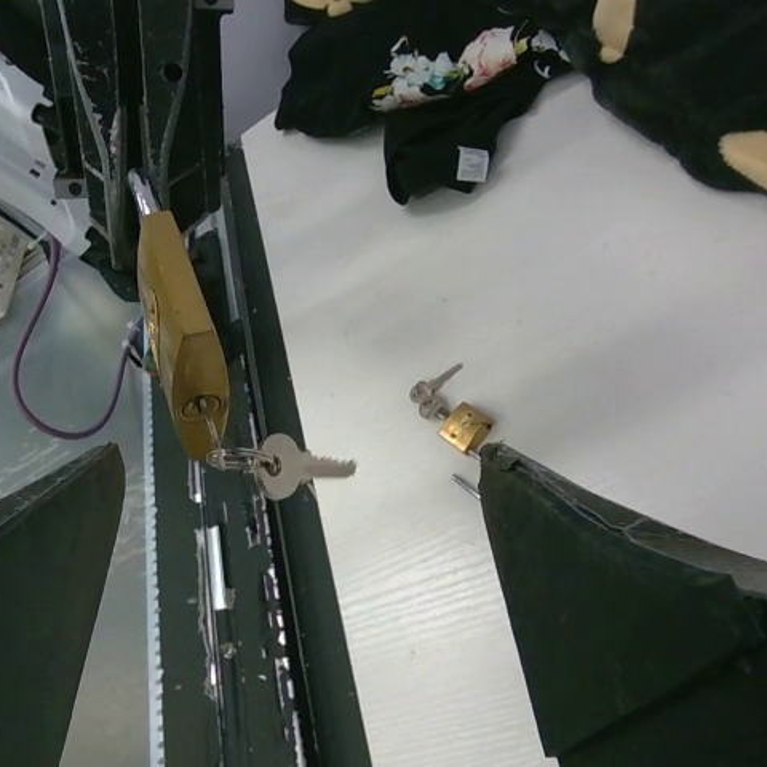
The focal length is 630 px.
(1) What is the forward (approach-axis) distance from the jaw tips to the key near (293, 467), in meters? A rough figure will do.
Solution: 0.02 m
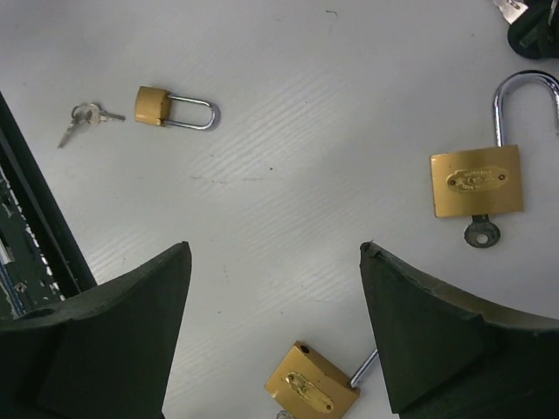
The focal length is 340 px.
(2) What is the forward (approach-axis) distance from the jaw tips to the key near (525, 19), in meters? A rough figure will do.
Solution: 0.13 m
